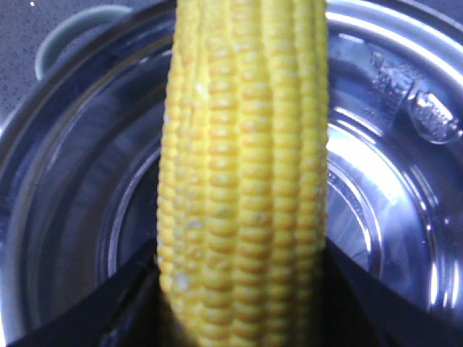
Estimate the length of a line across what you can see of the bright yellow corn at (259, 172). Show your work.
Actual size ≈ 4.1 cm
Opposite edges: (160, 170), (325, 174)
Size in the image = √((325 - 160)² + (174 - 170)²) = 165 px
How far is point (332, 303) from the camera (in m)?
0.07
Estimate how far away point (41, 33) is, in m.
0.36
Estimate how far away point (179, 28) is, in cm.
9.2
